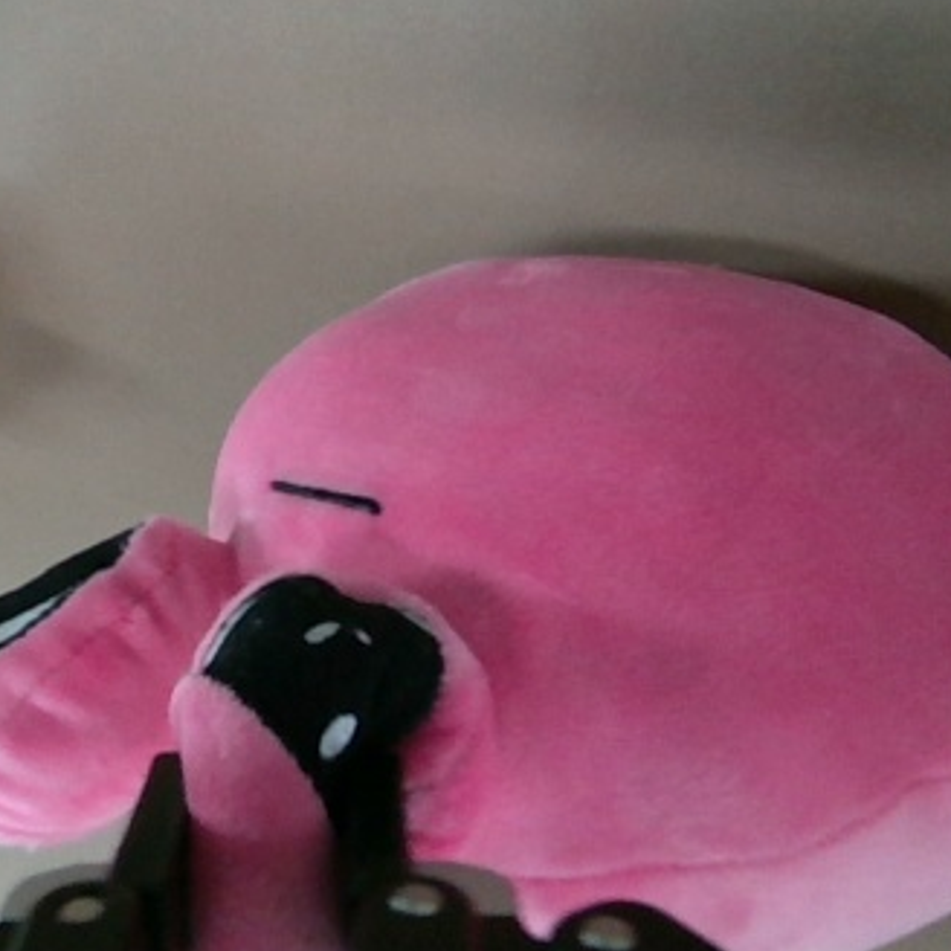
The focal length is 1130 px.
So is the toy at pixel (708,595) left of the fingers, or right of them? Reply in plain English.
For the toy at pixel (708,595), it's right.
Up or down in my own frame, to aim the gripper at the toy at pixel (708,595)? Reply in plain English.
Move up.
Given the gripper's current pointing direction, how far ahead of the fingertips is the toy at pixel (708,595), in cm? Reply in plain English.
The toy at pixel (708,595): 2.5 centimetres.
